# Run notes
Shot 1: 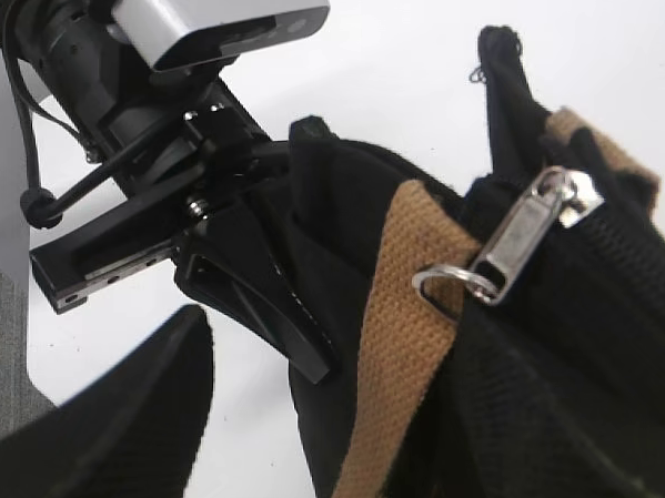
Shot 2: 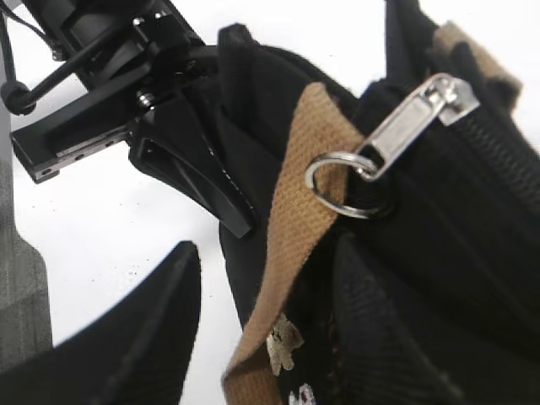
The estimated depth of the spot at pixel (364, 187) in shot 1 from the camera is 16.7 centimetres.
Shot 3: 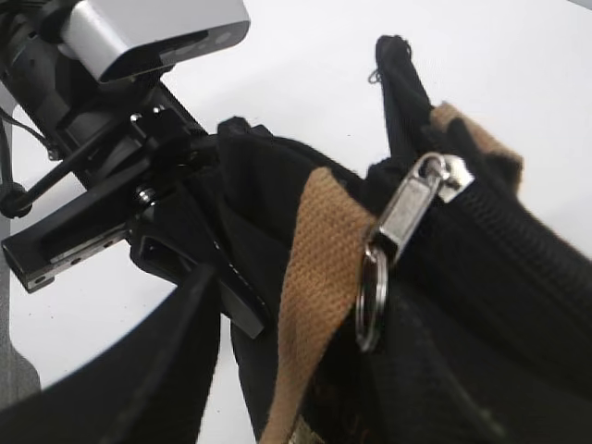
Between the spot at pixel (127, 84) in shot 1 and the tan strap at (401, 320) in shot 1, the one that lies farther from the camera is the spot at pixel (127, 84) in shot 1.
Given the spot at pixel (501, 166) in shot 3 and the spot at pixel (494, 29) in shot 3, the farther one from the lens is the spot at pixel (494, 29) in shot 3.
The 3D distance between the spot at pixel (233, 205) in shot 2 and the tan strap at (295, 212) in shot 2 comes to 6.8 centimetres.
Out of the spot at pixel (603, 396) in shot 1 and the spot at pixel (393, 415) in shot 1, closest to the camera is the spot at pixel (603, 396) in shot 1.
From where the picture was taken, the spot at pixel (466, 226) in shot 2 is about 11.1 centimetres away.
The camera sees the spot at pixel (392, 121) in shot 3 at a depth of 15.3 centimetres.
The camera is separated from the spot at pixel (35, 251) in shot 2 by 35.8 centimetres.
